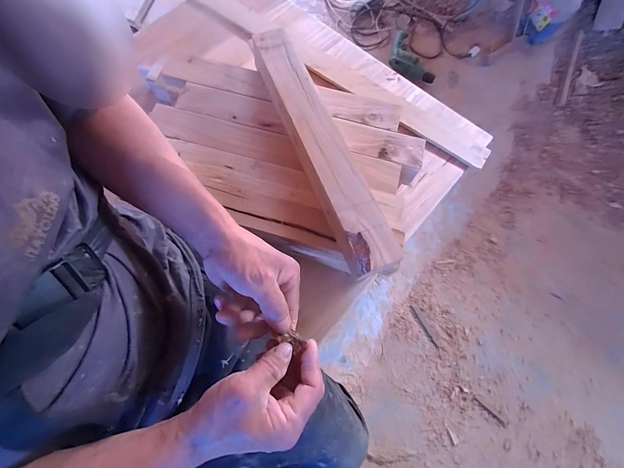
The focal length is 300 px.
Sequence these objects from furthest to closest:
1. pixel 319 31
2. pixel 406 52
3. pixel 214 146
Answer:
pixel 406 52 → pixel 319 31 → pixel 214 146

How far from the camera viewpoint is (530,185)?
1.339 metres

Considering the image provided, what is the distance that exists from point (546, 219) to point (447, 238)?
18.35 inches

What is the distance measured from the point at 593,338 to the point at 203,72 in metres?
1.519

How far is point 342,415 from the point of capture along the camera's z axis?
16.68 inches

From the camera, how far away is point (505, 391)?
1046 mm

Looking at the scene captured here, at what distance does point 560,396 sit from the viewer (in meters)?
1.049

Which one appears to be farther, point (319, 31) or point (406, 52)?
point (406, 52)

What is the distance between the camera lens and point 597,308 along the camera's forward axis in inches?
46.19

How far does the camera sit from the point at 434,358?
41.96 inches

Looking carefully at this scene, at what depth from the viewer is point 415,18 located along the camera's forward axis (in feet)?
5.163

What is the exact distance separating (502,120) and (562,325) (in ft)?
2.919

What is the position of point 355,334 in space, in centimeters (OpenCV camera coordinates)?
(14.6, 34.3, 102.3)

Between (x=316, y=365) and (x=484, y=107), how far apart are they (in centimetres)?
153.2

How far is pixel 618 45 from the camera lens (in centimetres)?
158.0

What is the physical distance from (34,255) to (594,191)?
1816 millimetres

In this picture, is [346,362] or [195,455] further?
[346,362]

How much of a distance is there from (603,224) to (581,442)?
0.844 m

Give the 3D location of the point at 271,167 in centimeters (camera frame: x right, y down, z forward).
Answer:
(-6.6, -10.7, 48.3)

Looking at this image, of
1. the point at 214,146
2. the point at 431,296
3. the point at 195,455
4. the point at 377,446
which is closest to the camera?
the point at 195,455

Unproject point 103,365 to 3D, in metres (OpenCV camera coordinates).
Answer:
(-0.185, 0.117, 0.254)

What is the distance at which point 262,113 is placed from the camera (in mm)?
518

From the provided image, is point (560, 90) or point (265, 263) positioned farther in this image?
point (560, 90)
